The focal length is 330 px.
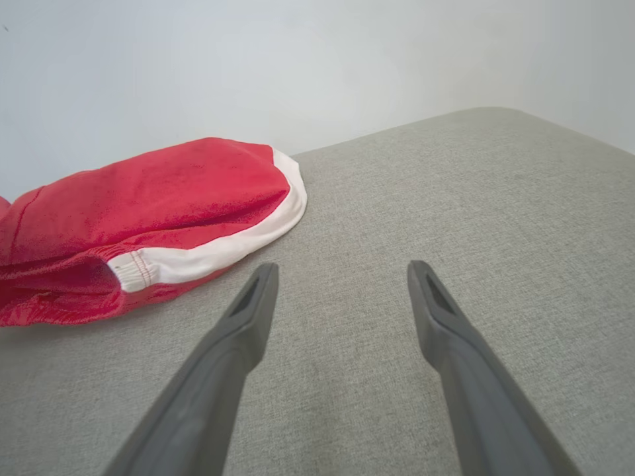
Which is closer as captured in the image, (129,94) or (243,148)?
(243,148)

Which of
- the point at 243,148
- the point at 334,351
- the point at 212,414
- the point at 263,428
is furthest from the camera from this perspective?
the point at 243,148

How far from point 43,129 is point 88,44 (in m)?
0.164

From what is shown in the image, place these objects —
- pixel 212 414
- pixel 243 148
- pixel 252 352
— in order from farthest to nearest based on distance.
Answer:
1. pixel 243 148
2. pixel 252 352
3. pixel 212 414

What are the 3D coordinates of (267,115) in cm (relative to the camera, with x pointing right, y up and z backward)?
(-8.3, 21.1, -59.0)

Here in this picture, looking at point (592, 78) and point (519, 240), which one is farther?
point (592, 78)

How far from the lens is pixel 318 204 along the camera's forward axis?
0.992ft

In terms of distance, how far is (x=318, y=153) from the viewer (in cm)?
42.6

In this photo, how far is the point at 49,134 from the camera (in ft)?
1.922

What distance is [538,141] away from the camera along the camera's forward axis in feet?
1.049

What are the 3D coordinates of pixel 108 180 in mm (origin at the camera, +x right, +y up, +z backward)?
(-147, 40, -248)

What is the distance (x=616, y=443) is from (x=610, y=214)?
16.0 cm

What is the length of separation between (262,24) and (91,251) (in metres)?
0.453

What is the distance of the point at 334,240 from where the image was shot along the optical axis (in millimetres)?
251

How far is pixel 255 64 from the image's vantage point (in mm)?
552

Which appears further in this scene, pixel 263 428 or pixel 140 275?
pixel 140 275

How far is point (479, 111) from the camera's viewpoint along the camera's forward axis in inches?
18.07

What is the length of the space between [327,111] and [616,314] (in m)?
0.533

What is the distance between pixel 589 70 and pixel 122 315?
81.0 centimetres

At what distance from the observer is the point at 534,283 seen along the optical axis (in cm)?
17.4

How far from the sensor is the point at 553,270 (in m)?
0.178

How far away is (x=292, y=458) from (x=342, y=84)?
1.848 ft

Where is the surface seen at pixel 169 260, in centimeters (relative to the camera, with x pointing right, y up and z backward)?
(-9.7, -1.6, -22.6)
